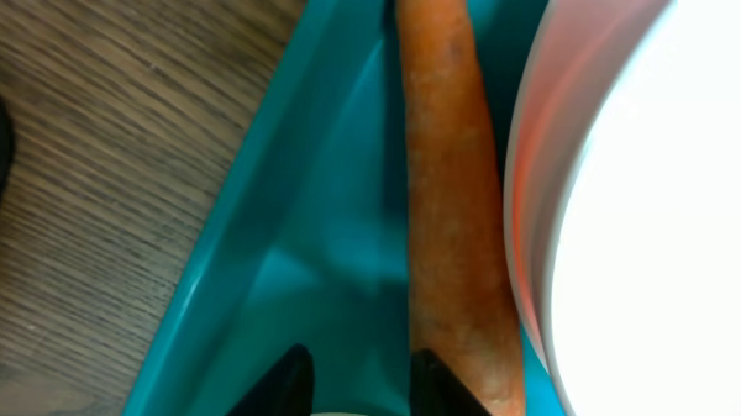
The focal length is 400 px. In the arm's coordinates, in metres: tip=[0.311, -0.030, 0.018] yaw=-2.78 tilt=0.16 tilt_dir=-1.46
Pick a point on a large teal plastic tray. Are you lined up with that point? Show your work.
Large teal plastic tray: at (294, 278)
Spot straight below the gripper: (356, 313)
Error right in the image: about -0.018 m
Error up in the image: about 0.011 m
Image right, in the arm's axes = (cos(yaw), sin(yaw)) = (cos(-2.78), sin(-2.78)) = (-0.935, -0.354)
Image up, in the arm's axes = (-sin(yaw), cos(yaw)) = (0.354, -0.935)
Move = error right * image right + error up * image up = -0.018 * (-0.935, -0.354) + 0.011 * (0.354, -0.935) = (0.021, -0.004) m
Target = tip + move = (0.311, -0.030) + (0.021, -0.004) = (0.332, -0.034) m
Length of the move = sqrt(0.021^2 + (-0.004)^2) = 0.021 m
Lined up (within 0.02 m)? 0.021 >= 0.02, so no
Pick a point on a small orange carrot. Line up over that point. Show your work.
Small orange carrot: at (464, 315)
Spot straight below the gripper: (356, 313)
Error right in the image: about 0.023 m
Error up in the image: about 0.015 m
Image right, in the arm's axes = (cos(yaw), sin(yaw)) = (cos(-2.78), sin(-2.78)) = (-0.935, -0.354)
Image up, in the arm's axes = (-sin(yaw), cos(yaw)) = (0.354, -0.935)
Move = error right * image right + error up * image up = 0.023 * (-0.935, -0.354) + 0.015 * (0.354, -0.935) = (-0.016, -0.022) m
Target = tip + move = (0.311, -0.030) + (-0.016, -0.022) = (0.295, -0.052) m
Length of the move = sqrt((-0.016)^2 + (-0.022)^2) = 0.027 m
Lined up before moving (within 0.02 m)? 0.027 >= 0.02, so no
